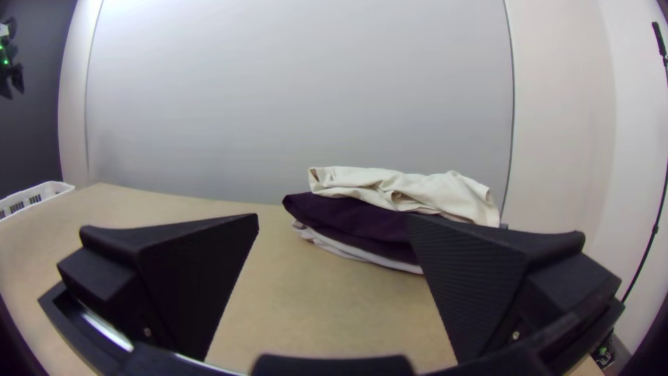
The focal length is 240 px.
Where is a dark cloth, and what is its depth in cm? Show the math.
Pixel: (353, 222)
Opposite edges: (346, 245), (359, 200)
Apparent size = sqrt((359 - 346)^2 + (245 - 200)^2) = 47 px
Real size: about 7.1 cm
Distance = focal length * real size / apparent size = 240 * 7.1 / 47 = 36.3 cm
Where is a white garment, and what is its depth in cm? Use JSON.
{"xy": [449, 195], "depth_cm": 30.0}
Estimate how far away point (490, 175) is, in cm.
67.9
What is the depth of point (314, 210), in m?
0.369
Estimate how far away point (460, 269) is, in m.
0.064
